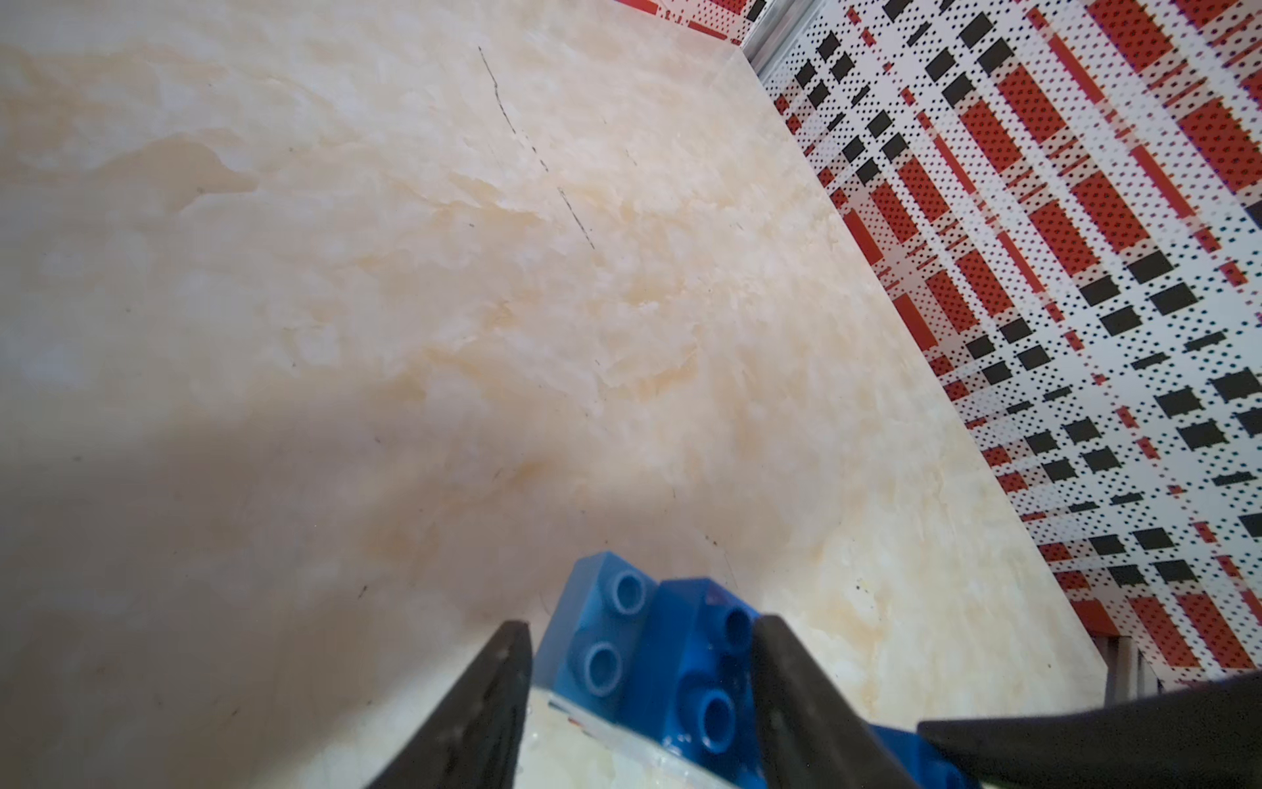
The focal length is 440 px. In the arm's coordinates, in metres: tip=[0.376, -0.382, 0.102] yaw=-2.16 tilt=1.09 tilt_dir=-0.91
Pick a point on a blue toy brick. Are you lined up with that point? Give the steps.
Blue toy brick: at (589, 642)
Going straight down, the gripper lands at: (609, 643)
Gap right in the picture ≈ -0.004 m
Gap up in the picture ≈ 0.001 m
Picture right, in the arm's axes = (cos(yaw), sin(yaw)) = (cos(-2.16), sin(-2.16)) = (-0.556, -0.831)
Picture up, in the arm's axes = (-sin(yaw), cos(yaw)) = (0.831, -0.556)
Move = gap right * picture right + gap up * picture up = -0.004 * (-0.556, -0.831) + 0.001 * (0.831, -0.556) = (0.003, 0.003) m
New position = tip + move = (0.376, -0.382) + (0.003, 0.003) = (0.379, -0.379) m
Length of the move = sqrt(0.003^2 + 0.003^2) = 0.004 m
Lined up (within 0.02 m)? 0.004 < 0.02, so yes
